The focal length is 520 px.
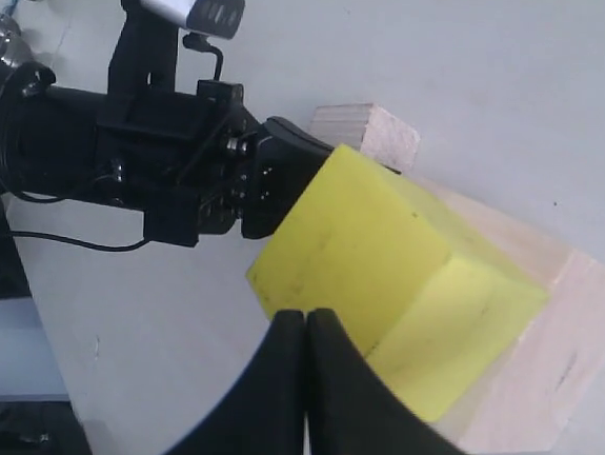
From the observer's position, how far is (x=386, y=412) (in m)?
0.077

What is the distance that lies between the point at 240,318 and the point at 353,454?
1.148ft

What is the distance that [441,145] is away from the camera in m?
0.314

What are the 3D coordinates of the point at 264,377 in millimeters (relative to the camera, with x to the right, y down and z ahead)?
(-6, 25, 88)

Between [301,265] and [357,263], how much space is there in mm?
23

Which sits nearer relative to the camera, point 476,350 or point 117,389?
point 476,350

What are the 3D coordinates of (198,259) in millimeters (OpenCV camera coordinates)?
(-95, 29, 476)

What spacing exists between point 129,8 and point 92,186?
8.2 cm

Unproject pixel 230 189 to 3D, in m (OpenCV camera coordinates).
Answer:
(-0.033, -0.018, 0.237)

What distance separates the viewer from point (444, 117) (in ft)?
1.044

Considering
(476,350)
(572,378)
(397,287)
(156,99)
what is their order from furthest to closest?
(156,99)
(572,378)
(476,350)
(397,287)

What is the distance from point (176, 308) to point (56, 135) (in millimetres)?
265

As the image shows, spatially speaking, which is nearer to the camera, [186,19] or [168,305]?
[186,19]

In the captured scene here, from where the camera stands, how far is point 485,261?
0.146 m

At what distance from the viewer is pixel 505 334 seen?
0.169 metres

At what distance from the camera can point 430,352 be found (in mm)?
152

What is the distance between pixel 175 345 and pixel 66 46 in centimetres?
81.1

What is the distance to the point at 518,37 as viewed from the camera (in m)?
0.295

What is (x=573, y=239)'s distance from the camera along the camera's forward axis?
9.70 inches

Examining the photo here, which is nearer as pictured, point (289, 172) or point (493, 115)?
point (289, 172)

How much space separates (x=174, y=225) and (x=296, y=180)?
7.3cm

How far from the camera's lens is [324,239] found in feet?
0.535

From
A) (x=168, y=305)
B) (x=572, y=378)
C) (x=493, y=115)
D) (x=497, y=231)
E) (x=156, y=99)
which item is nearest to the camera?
(x=497, y=231)
